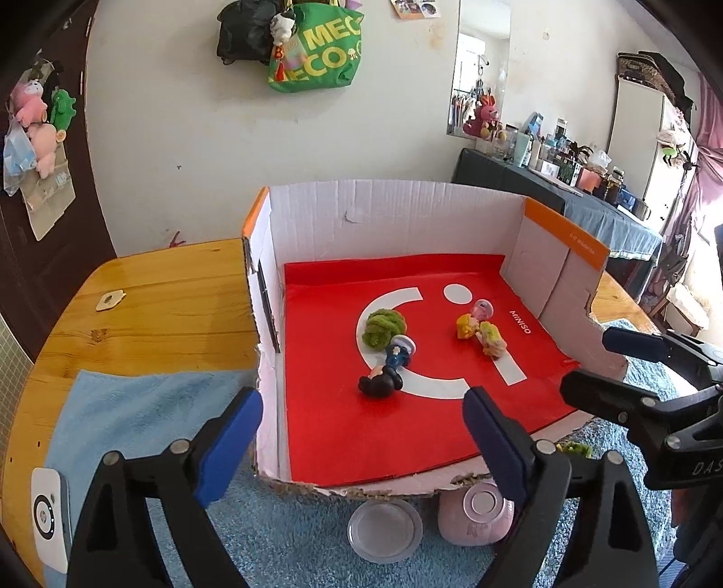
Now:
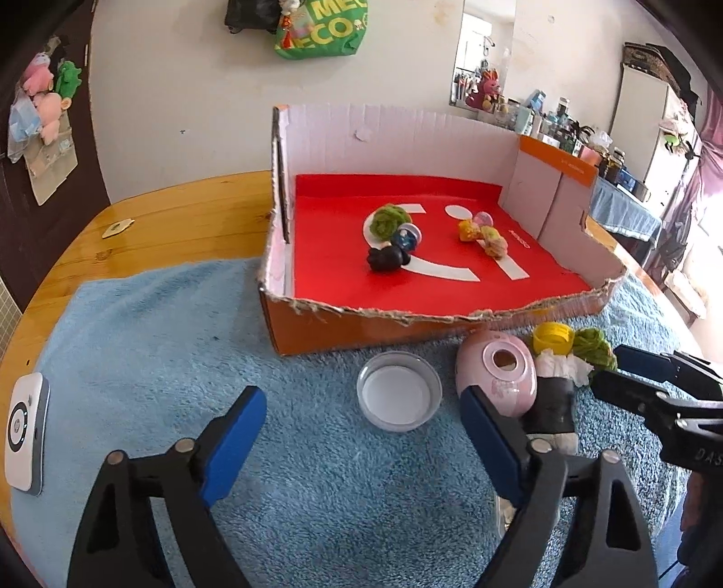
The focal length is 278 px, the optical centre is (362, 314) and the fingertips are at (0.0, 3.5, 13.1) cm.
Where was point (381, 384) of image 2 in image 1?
[370, 521]
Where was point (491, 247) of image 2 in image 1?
[489, 348]
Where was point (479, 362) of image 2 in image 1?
[459, 507]
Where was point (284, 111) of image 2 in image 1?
[266, 196]
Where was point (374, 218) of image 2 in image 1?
[367, 326]
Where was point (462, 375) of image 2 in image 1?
[443, 518]
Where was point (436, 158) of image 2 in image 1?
[434, 233]
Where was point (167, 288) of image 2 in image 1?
[165, 404]
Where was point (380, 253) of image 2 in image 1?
[371, 383]
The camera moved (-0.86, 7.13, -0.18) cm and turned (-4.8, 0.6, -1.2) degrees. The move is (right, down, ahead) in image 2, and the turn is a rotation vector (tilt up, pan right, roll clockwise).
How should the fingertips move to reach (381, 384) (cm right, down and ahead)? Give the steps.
Same point in image 1: (370, 521)
Lens distortion: too large to triangulate
Estimated depth ≈ 13.6 cm
Right of the camera = (x - centre x) × depth / focal length = (381 - 362) × 13.6 / 278 = 0.9 cm
Down from the camera = (y - centre y) × depth / focal length = (384 - 314) × 13.6 / 278 = 3.4 cm
Offset = (right, down, depth) - fingertips = (0.9, 3.4, 13.6) - (0.0, 3.5, 13.1) = (0.9, -0.1, 0.5) cm
If I closed now, would that point be between the fingertips? maybe
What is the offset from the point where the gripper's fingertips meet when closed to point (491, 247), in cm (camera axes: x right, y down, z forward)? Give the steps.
Same point in image 1: (489, 348)
Lens distortion: too large to triangulate
Estimated depth ≈ 22.0 cm
Right of the camera ≈ 11.3 cm
Down from the camera ≈ -5.9 cm
Offset = (right, down, depth) - fingertips = (11.3, -5.9, 22.0) - (0.0, 3.5, 13.1) = (11.3, -9.4, 8.9) cm
If I closed now, would that point be between the fingertips? no
